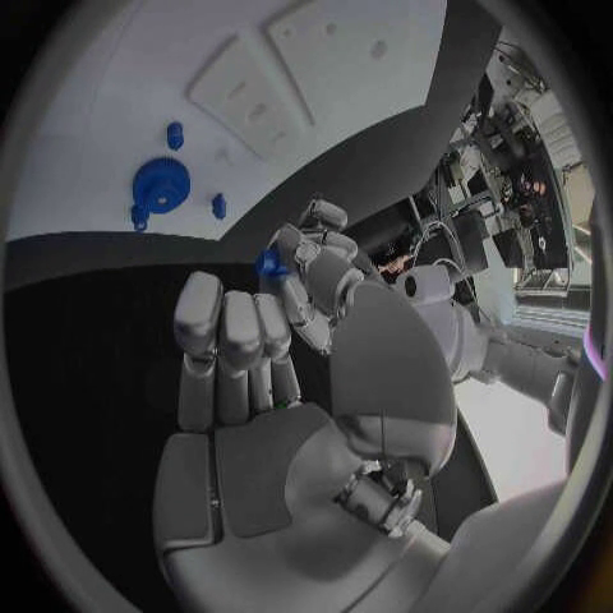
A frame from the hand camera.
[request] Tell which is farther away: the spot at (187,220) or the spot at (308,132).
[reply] spot at (187,220)
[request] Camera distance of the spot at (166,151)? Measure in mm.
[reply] 104
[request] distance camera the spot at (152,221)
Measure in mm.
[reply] 163
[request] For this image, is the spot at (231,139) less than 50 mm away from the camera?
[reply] nope
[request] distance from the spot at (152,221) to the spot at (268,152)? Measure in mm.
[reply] 164
